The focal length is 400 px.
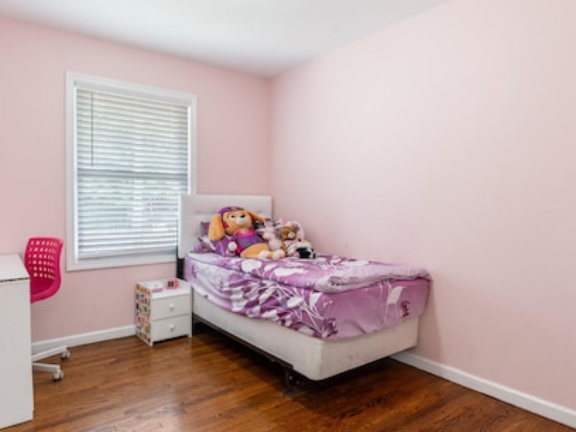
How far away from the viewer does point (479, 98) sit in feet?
8.04

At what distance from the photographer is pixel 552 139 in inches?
84.4

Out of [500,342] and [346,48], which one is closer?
[500,342]

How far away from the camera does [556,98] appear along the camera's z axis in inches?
83.1

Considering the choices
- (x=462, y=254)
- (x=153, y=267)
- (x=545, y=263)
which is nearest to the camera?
(x=545, y=263)

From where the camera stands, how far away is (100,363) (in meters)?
2.96

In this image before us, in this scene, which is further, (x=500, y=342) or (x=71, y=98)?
(x=71, y=98)

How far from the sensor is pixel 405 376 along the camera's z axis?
278 centimetres

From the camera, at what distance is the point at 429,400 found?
8.04 ft

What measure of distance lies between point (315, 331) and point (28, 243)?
2250 mm

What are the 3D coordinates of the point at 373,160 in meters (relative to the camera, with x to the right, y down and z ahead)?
(0.69, -0.45, 3.16)

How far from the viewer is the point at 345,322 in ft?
7.69

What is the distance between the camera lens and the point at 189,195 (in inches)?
148

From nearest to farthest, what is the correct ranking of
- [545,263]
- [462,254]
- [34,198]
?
1. [545,263]
2. [462,254]
3. [34,198]

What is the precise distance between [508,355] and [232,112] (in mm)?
3175

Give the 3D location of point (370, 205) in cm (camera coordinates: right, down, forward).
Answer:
(67, -9, 320)

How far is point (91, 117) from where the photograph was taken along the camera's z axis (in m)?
3.34

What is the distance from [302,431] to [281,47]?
289 centimetres

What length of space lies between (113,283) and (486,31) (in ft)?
11.1

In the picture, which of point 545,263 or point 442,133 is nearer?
point 545,263

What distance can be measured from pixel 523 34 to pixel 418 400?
2247 mm

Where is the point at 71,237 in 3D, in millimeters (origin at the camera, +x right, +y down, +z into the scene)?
(-1736, 166, 3275)

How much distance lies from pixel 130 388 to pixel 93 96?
230 cm
